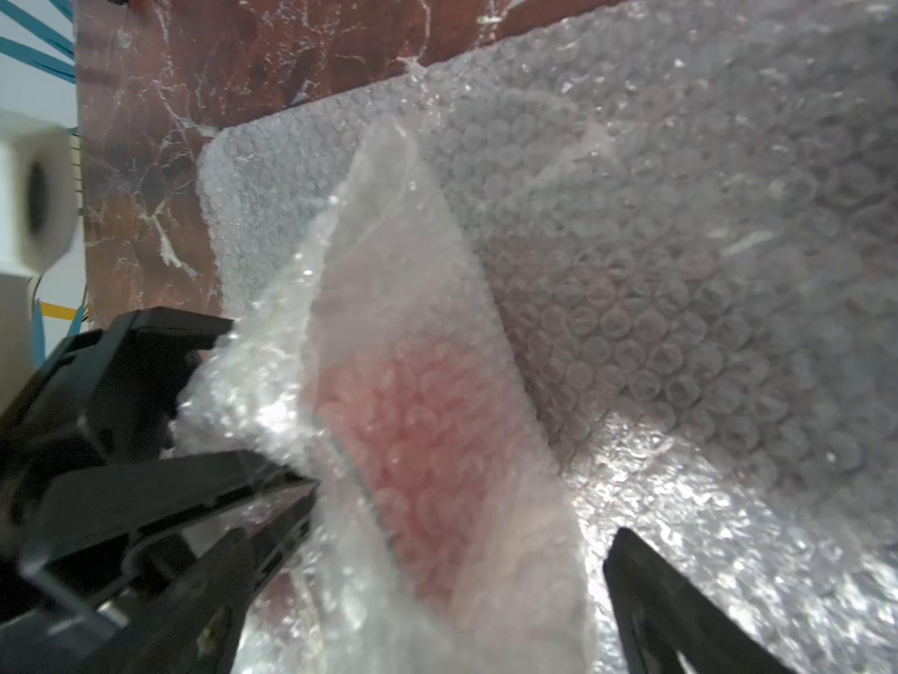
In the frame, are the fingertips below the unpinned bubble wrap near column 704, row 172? Yes.
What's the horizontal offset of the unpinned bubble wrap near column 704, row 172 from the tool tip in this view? It's 84 mm right.
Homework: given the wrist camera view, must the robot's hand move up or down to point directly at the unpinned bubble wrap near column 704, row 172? Up, as the camera sees it.
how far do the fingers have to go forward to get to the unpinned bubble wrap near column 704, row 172 Around 62 mm forward.
